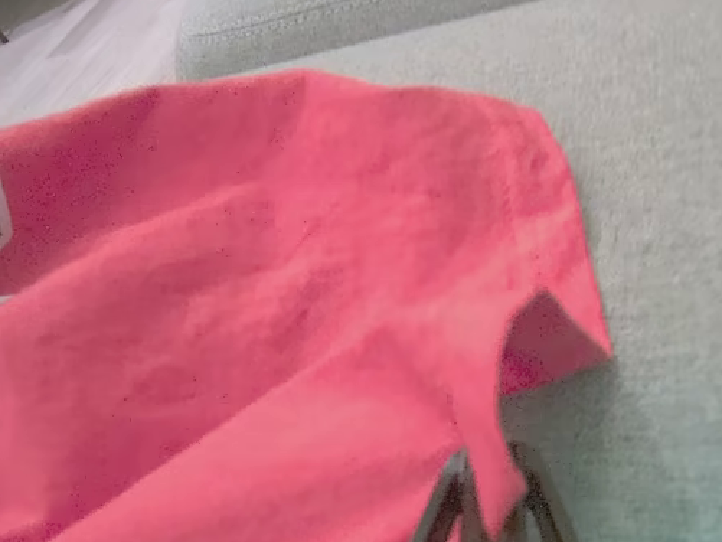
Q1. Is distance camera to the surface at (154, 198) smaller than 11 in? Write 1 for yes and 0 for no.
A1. 1

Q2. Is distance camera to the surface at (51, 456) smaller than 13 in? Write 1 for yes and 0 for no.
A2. 1

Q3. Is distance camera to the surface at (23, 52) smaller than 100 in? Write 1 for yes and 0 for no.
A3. 1

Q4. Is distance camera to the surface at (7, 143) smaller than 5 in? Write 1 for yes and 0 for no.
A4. 0

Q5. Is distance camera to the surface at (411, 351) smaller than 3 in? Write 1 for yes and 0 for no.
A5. 0

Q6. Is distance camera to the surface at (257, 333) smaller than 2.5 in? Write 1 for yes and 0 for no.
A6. 0

